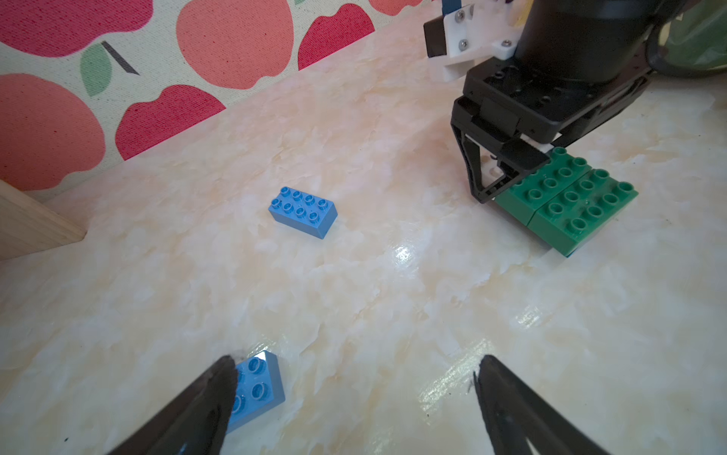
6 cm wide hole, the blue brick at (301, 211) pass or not yep
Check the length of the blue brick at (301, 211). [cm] The object referred to as the blue brick at (301, 211) is roughly 6.7 cm long.
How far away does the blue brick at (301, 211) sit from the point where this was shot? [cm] Looking through the camera, the blue brick at (301, 211) is about 25.0 cm away.
